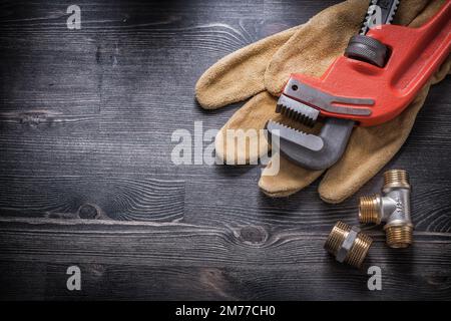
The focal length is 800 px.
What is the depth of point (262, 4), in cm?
54.5
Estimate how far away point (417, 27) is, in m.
0.523
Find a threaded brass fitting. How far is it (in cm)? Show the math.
Position in the image: (391, 209)
Opposite edges: (388, 171), (394, 247)
Size in pixels = √((394 - 388)² + (247 - 171)²) = 76 px
True size ≈ 4.8 cm
Depth = focal length × true size / size in pixels = 800 × 4.8 / 76 = 50.5 cm
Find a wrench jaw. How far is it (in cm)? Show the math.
Position in the image: (307, 141)
Opposite edges: (269, 120), (344, 150)
Size in pixels = √((344 - 269)² + (150 - 120)²) = 81 px
True size ≈ 5.1 cm
Depth = focal length × true size / size in pixels = 800 × 5.1 / 81 = 50.4 cm
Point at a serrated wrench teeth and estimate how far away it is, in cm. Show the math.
Position in the image: (297, 110)
Opposite edges: (278, 102), (317, 118)
Size in pixels = √((317 - 278)² + (118 - 102)²) = 42 px
True size ≈ 2.7 cm
Depth = focal length × true size / size in pixels = 800 × 2.7 / 42 = 51.4 cm
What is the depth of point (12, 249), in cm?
51.6
